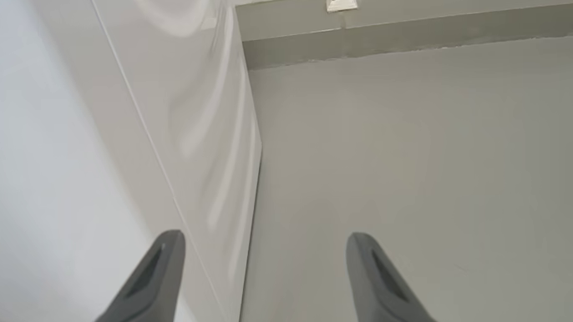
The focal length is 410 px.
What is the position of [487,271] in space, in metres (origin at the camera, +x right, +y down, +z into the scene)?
(0.238, 0.132, 0.504)

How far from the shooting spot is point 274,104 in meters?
0.868

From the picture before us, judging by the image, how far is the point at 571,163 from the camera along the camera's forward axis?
24.63 inches

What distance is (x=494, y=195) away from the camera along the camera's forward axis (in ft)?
1.961

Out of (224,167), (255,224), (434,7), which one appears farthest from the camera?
(434,7)

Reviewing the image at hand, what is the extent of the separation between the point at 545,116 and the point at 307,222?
1.463ft

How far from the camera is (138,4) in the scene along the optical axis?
0.867 feet

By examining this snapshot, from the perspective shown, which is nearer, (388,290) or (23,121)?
(388,290)

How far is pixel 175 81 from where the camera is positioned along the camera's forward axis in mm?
325

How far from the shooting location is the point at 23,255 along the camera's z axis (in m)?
0.282

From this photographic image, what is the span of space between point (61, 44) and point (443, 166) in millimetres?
586

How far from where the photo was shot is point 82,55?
0.660 ft

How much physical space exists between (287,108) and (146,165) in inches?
23.63

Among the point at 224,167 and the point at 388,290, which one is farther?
the point at 224,167

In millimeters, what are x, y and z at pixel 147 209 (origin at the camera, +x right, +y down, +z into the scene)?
(-90, 32, 262)

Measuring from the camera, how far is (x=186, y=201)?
1.082 ft

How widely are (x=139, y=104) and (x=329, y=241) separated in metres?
0.373

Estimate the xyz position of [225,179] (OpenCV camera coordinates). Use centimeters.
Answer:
(-6.9, 2.3, 46.8)

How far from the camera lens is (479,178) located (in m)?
0.626

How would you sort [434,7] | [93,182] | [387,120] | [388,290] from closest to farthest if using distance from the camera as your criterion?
[388,290]
[93,182]
[387,120]
[434,7]

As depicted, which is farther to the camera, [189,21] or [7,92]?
[189,21]

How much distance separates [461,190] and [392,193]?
0.312ft

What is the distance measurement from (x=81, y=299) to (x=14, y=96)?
0.191 m
